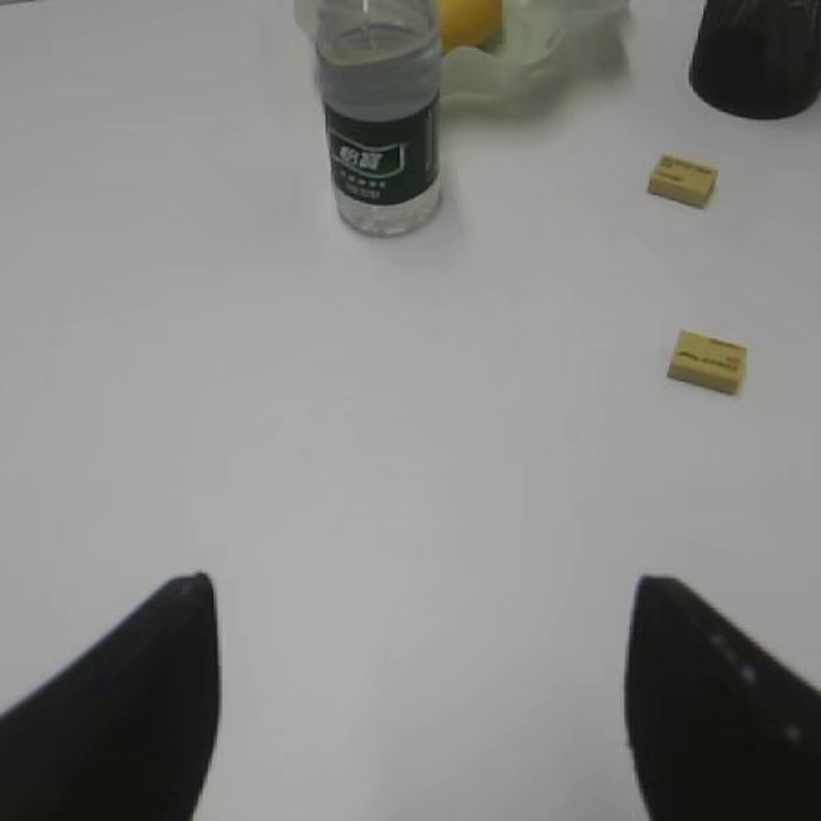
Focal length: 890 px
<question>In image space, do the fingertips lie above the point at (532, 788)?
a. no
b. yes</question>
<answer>b</answer>
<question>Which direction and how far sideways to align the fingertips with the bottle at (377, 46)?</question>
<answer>Left 15 millimetres</answer>
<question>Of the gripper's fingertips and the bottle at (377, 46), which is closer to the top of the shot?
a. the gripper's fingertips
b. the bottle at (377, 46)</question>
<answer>b</answer>
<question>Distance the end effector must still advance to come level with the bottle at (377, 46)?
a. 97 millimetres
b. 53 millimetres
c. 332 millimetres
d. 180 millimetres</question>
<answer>c</answer>
